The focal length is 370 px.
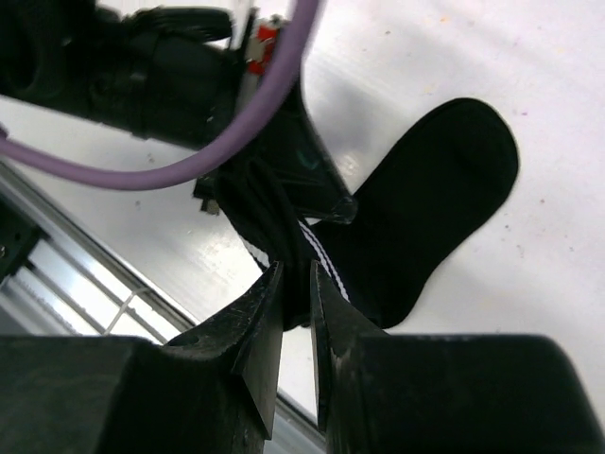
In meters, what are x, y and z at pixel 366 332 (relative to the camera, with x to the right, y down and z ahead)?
(0.012, 0.023, 0.080)

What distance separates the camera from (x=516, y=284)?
27.2 centimetres

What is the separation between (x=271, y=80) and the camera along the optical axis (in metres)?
0.135

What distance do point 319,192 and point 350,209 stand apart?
27 millimetres

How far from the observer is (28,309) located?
0.326m

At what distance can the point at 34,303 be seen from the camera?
1.067 ft

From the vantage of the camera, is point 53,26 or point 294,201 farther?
point 294,201

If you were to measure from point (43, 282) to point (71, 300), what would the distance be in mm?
32

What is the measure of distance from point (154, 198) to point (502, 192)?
0.280 m

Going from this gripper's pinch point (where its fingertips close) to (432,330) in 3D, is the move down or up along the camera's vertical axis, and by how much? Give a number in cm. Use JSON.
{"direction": "down", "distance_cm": 6.1}

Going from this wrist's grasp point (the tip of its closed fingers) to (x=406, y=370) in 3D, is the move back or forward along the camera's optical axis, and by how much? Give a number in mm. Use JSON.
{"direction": "back", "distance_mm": 117}

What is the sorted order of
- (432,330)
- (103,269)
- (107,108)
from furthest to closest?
1. (103,269)
2. (432,330)
3. (107,108)

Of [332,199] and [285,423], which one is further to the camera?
[285,423]

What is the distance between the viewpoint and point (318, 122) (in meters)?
0.301

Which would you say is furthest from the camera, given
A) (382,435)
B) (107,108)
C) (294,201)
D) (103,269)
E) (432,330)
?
(103,269)

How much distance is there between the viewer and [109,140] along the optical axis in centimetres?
32.7

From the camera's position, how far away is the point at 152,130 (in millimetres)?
186

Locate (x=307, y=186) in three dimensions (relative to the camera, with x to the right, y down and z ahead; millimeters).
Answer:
(-2, -23, 226)

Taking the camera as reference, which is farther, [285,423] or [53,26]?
[285,423]

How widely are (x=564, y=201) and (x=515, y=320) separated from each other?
9.4cm

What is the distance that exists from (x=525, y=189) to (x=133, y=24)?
0.272m

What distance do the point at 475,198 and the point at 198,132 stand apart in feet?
0.667

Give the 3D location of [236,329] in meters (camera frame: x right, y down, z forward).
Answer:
(-0.016, 0.023, 0.082)

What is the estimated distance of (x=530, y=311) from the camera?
0.270 meters

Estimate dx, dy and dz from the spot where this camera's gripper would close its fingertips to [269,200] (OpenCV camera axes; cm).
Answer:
(-1.1, -2.8, 0.4)

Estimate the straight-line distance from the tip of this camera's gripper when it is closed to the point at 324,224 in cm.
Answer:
14.3

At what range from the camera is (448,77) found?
0.947 ft
